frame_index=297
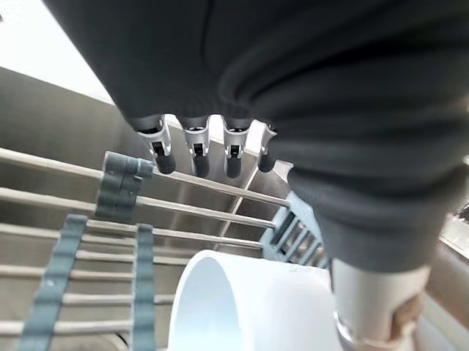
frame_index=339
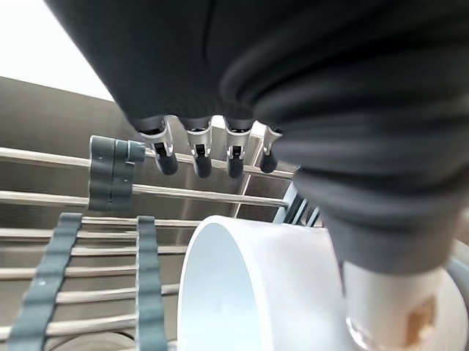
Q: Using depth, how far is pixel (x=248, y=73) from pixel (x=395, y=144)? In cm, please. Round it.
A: 4 centimeters
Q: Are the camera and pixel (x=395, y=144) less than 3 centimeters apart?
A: no
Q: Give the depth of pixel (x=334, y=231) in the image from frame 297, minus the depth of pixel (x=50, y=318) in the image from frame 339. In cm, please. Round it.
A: -5 centimeters
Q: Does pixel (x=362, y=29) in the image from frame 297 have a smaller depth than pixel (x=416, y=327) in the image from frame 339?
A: yes
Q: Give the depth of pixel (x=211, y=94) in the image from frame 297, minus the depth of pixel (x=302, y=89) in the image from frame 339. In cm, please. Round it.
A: 2 centimeters
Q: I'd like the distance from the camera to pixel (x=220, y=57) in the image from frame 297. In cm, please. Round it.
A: 6 centimeters
